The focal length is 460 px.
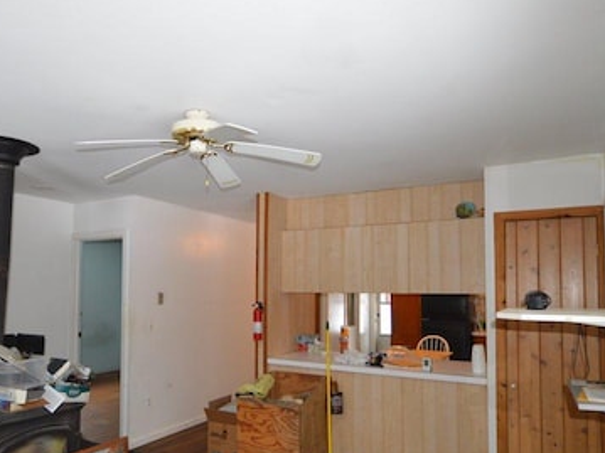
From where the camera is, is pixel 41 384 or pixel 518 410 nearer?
pixel 41 384

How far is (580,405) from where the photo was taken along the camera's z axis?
63.4 inches

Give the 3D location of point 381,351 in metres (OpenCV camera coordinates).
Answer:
(0.72, 1.19, 4.42)

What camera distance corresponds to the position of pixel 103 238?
4.42m

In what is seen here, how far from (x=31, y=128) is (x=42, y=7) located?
1.23 m

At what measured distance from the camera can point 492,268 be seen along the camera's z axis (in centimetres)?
359

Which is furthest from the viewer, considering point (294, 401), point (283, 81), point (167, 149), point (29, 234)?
point (29, 234)

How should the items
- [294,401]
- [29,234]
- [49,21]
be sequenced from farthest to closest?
[29,234] > [294,401] > [49,21]

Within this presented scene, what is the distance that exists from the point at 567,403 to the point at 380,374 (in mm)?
1238

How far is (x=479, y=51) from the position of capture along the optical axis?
77.4 inches

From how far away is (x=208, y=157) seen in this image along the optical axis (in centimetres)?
239

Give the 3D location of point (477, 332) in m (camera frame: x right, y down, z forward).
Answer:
(1.41, 0.90, 4.02)

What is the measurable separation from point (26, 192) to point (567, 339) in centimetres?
459

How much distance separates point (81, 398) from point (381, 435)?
239 centimetres

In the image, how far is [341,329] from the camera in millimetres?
4578

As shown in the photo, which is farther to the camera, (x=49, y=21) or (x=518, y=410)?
(x=518, y=410)

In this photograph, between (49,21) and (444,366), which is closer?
(49,21)

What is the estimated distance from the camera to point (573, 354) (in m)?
3.39

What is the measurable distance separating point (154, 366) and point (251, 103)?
308cm

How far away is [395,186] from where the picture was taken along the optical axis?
13.6 feet

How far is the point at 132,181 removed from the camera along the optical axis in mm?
3716

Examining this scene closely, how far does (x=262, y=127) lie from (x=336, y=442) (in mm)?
2751

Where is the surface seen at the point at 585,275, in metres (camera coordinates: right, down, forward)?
(1.88, 0.36, 3.46)
